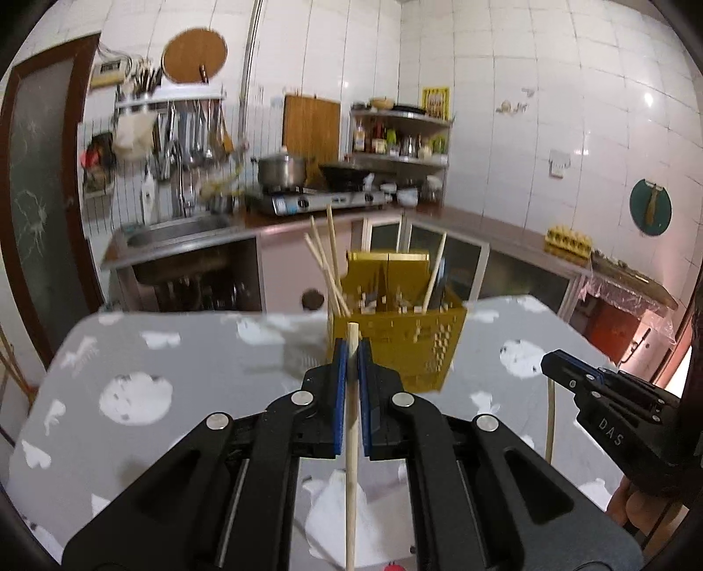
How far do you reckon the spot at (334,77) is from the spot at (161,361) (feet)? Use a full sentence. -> The distance from the spot at (334,77) to the spot at (161,361) is 6.3 feet.
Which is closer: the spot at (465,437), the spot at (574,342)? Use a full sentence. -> Of the spot at (465,437) and the spot at (574,342), the one in front from the camera's view is the spot at (465,437).
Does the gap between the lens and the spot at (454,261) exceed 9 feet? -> No
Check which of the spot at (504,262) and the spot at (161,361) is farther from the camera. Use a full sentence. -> Between the spot at (504,262) and the spot at (161,361), the more distant from the lens is the spot at (504,262).
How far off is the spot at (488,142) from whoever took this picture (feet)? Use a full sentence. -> In this image, the depth of the spot at (488,142) is roughly 5.0 feet.
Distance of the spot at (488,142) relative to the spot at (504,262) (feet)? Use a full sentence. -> Going straight from the spot at (504,262) to the spot at (488,142) covers 3.1 feet.
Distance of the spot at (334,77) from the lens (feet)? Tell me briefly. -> The scene depth at the spot at (334,77) is 4.9 feet.
